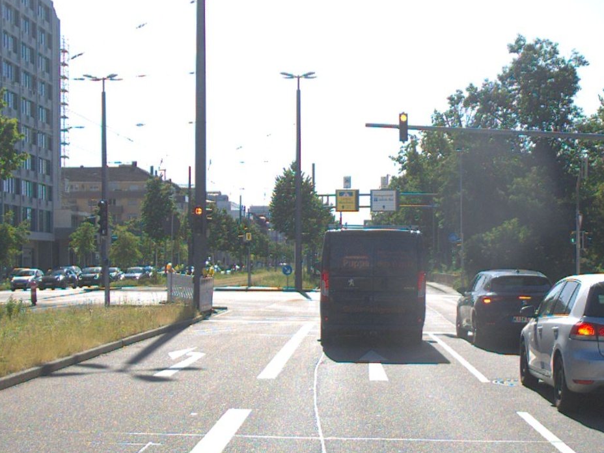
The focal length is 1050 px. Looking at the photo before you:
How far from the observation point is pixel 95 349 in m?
17.1

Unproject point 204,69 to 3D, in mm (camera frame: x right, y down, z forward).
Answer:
(-3083, -4737, 33567)

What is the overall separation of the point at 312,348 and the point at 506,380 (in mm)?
5620

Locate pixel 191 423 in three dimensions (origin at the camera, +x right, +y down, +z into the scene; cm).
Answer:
(-107, 181, 1013)

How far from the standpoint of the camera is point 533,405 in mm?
11730

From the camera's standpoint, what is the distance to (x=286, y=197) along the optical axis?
68.9m

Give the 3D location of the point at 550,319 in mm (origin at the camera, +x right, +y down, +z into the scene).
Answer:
(3014, 1077, 12627)

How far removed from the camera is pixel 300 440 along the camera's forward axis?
927 cm

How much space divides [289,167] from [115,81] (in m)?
12.6

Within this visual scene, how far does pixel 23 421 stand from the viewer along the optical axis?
10151mm

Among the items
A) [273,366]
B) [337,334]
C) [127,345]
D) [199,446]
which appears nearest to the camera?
[199,446]

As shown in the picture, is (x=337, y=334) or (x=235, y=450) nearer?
(x=235, y=450)

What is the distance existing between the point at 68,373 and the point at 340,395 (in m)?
4.13

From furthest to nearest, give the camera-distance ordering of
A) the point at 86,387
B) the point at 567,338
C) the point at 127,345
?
the point at 127,345
the point at 86,387
the point at 567,338

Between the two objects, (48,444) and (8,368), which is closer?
(48,444)

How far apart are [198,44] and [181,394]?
22.4 meters

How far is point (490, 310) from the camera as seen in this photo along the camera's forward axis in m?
20.0

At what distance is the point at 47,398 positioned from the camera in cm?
1179

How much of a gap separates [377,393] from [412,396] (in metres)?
0.52

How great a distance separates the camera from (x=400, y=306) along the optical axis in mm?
19989

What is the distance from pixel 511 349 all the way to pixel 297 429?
10.2 metres

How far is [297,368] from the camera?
1563cm

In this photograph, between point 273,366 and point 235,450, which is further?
point 273,366
